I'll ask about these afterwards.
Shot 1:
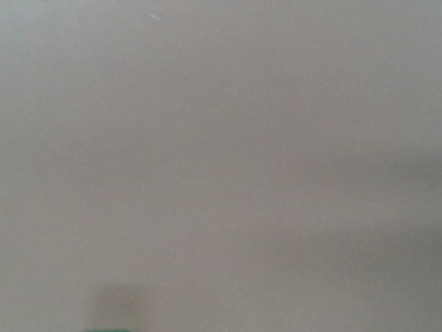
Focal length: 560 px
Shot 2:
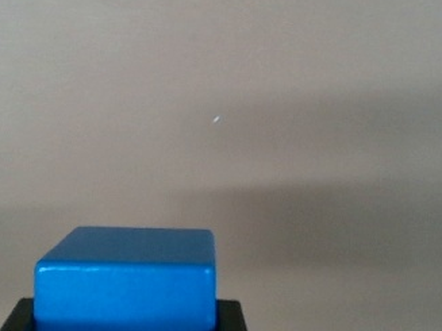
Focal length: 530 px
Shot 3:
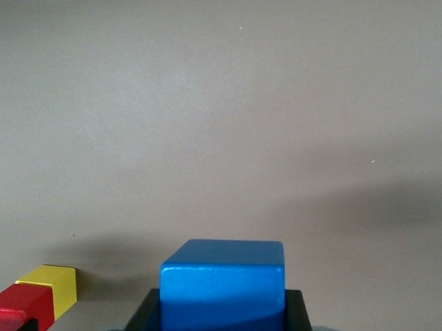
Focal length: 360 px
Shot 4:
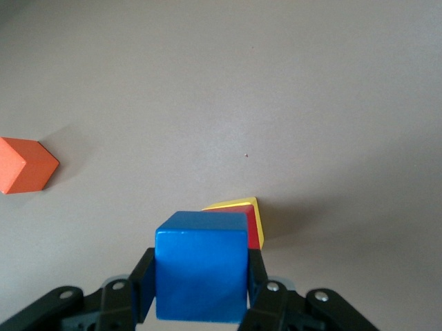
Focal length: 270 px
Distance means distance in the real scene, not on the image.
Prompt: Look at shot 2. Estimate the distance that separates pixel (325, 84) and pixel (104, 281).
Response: approx. 202 mm

